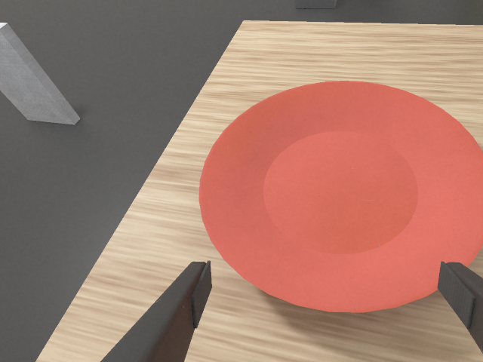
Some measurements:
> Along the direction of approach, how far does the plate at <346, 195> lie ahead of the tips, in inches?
4.9 in.
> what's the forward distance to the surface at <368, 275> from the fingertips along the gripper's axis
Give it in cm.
6.5 cm.
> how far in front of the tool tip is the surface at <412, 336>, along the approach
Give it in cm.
4.5 cm.
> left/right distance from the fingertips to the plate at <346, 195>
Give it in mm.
Right 30 mm.
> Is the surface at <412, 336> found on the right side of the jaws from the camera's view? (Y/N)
Y.
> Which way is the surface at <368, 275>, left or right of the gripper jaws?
Right.
